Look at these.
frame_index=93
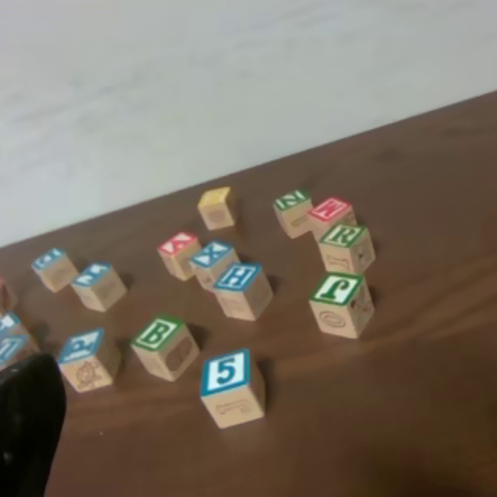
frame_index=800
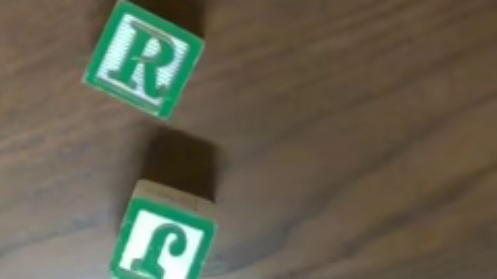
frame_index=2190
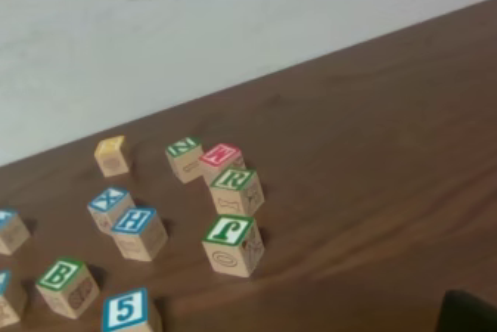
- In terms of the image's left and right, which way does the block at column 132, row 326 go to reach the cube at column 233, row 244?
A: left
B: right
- B: right
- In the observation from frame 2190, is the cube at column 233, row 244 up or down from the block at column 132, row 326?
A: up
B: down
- A: up
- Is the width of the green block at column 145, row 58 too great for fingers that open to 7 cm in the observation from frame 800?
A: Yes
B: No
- B: No
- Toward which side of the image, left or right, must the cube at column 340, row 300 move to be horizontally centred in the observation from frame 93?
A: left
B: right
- A: left
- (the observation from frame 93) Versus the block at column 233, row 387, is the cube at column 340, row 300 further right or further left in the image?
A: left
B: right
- B: right
